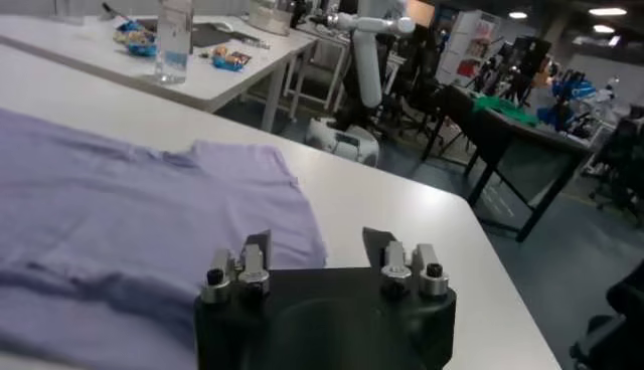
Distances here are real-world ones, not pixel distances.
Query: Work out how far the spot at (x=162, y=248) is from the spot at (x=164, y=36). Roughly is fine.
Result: roughly 58 cm
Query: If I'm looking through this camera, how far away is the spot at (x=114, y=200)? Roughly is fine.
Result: roughly 38 cm
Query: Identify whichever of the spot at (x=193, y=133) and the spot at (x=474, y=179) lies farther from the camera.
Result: the spot at (x=474, y=179)
